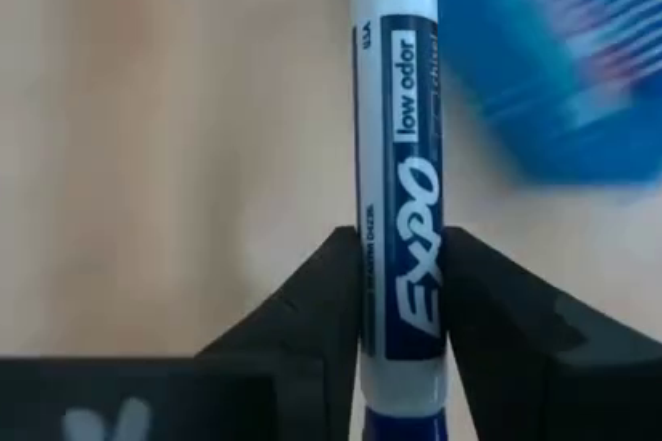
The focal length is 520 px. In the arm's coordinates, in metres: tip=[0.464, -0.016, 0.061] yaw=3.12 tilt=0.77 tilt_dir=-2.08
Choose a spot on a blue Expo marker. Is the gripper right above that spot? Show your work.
Blue Expo marker: at (395, 138)
Spot straight below the gripper: (400, 243)
Error right in the image ≈ -0.011 m
Error up in the image ≈ 0.016 m
Image right, in the arm's axes = (cos(yaw), sin(yaw)) = (cos(3.12), sin(3.12)) = (-1.000, 0.022)
Image up, in the arm's axes = (-sin(yaw), cos(yaw)) = (-0.022, -1.000)
Move = error right · image right + error up · image up = -0.011 · (-1.000, 0.022) + 0.016 · (-0.022, -1.000) = (0.011, -0.016) m
New position = tip + move = (0.464, -0.016) + (0.011, -0.016) = (0.475, -0.032) m
Distance to move = √(0.011² + (-0.016)²) = 0.019 m
Lined up (within 0.02 m)? 0.019 < 0.02, so yes
